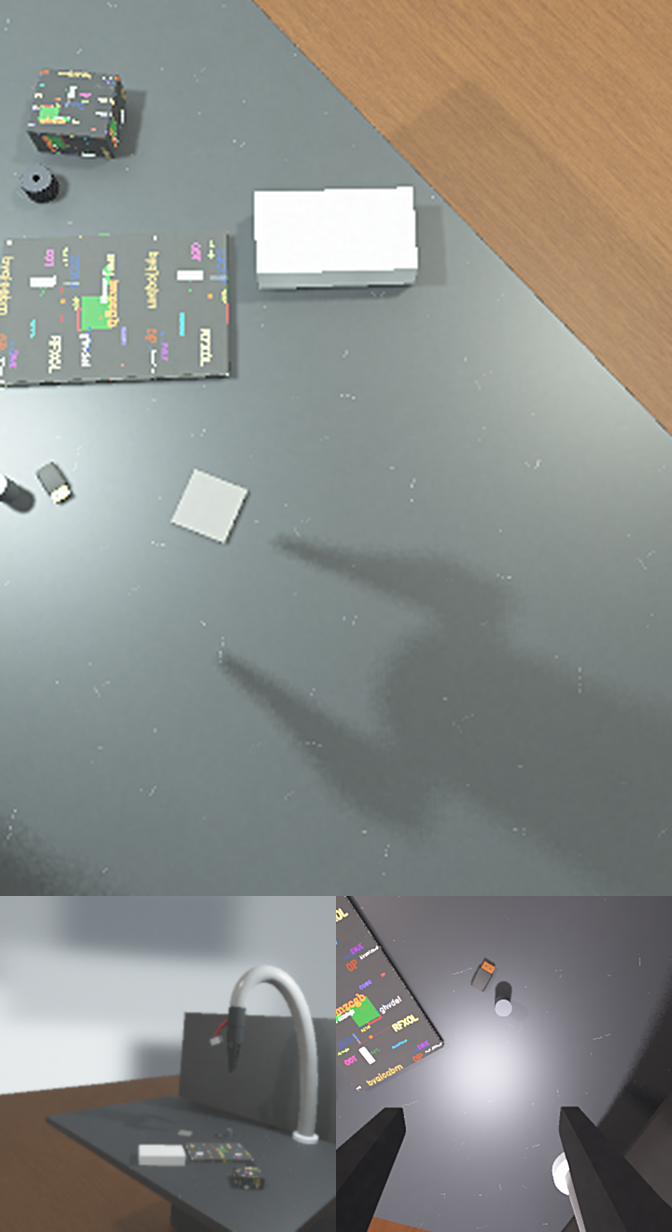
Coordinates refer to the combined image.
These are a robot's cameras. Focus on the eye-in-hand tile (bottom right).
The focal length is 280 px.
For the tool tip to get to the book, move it 7in to the left, 0in up and 10in forward.
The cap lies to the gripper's right.
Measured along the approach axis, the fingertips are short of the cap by 9in.
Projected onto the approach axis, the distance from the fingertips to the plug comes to 10in.
